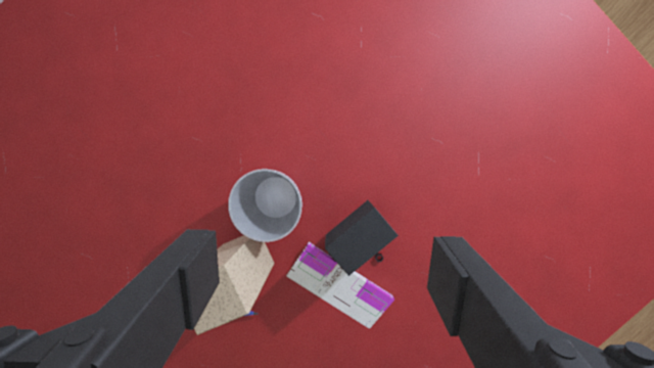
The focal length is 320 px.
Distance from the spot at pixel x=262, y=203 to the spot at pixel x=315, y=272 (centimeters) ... 11
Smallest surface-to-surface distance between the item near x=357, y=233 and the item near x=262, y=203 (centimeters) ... 4
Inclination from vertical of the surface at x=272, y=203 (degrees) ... 90
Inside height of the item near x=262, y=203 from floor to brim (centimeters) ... 6
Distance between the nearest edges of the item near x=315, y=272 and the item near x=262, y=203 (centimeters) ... 4
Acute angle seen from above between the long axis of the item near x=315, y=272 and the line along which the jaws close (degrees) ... 32
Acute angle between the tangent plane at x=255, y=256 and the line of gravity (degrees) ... 0
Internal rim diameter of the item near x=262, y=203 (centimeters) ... 7
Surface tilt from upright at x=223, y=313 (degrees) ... 90
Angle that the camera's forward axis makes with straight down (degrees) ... 5
